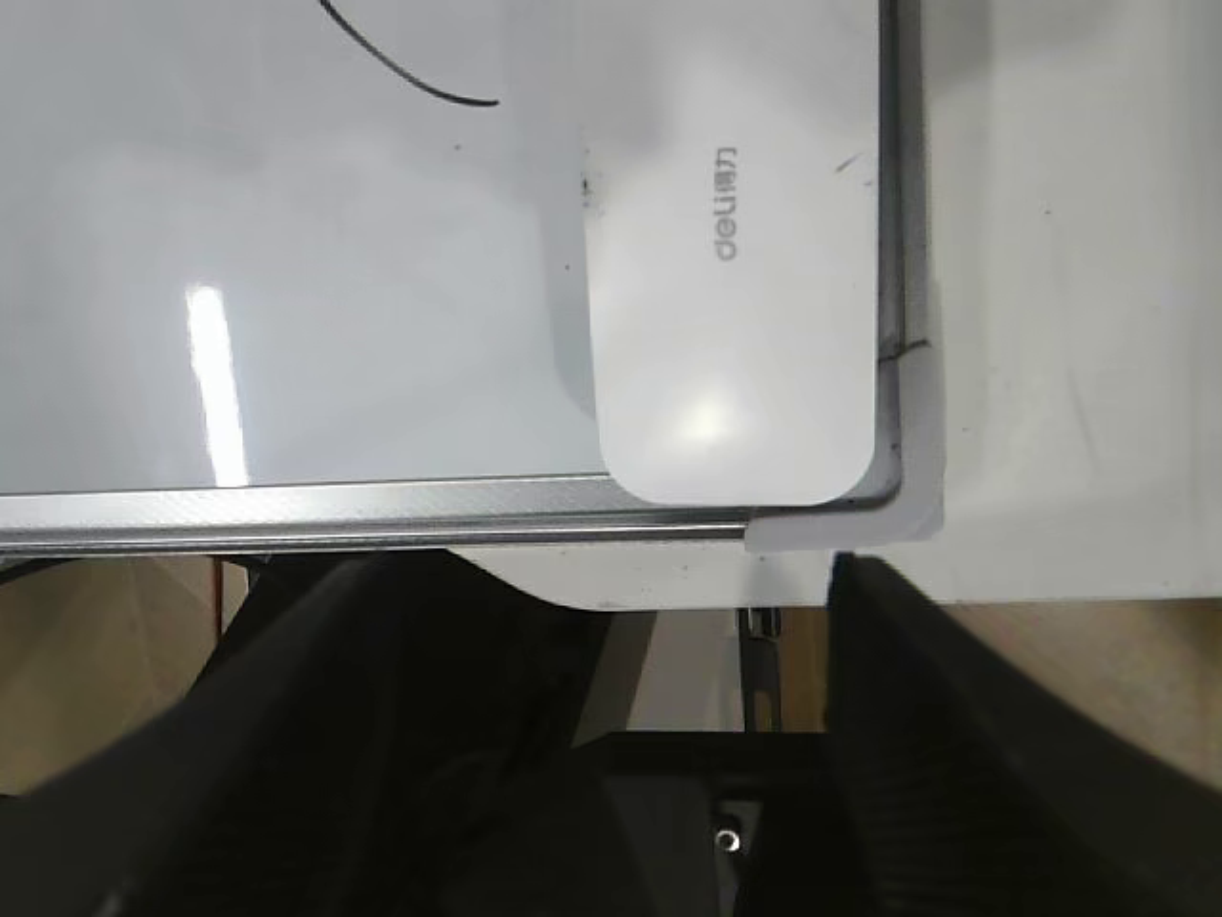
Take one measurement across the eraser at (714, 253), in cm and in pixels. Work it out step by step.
Real size ≈ 6.1 cm
Endpoints: (587, 253), (877, 253)
Size in pixels = 877 − 587 = 290 px
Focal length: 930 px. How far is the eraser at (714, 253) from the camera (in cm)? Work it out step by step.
Depth = focal length × real size / size in pixels = 930 × 6.1 / 290 = 19.6 cm
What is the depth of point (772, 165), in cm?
19.3
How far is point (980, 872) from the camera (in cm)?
8.0
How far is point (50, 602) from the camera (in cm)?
121.1
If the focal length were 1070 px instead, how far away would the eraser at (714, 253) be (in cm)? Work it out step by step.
Depth = focal length × real size / size in pixels = 1070 × 6.1 / 290 = 22.5 cm
